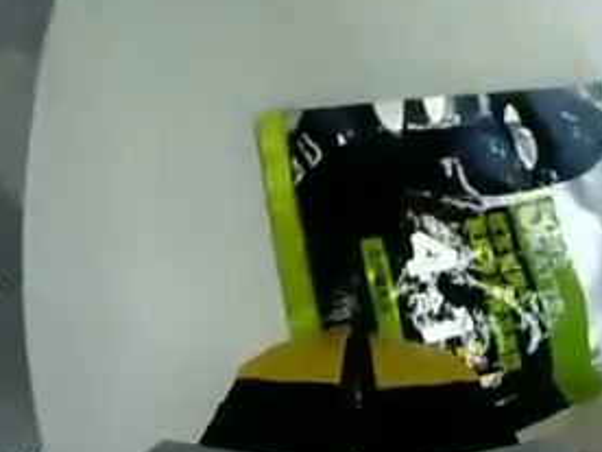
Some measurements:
[request] What's the camera depth reading for the spot at pixel (x=574, y=258)? Use a full sentence.
[reply] From the lens, the spot at pixel (x=574, y=258) is about 14.4 cm away.
[request] Depth estimate for the spot at pixel (x=365, y=127), please. Use a full sentence.
[reply] The range from the camera to the spot at pixel (x=365, y=127) is 15.1 cm.
[request] How much distance lies between the spot at pixel (x=470, y=287) and the spot at pixel (x=365, y=127), point to point? Use a full sentence.
[reply] A straight line from the spot at pixel (x=470, y=287) to the spot at pixel (x=365, y=127) would be 6.3 cm long.
[request] Along the viewing direction, how far away is the spot at pixel (x=509, y=236)? Use a full sentence.
[reply] From the lens, the spot at pixel (x=509, y=236) is about 14.4 cm away.
[request] Determine whether the spot at pixel (x=46, y=317) is located at a distance greater than 5.7 cm from the camera.
[reply] yep
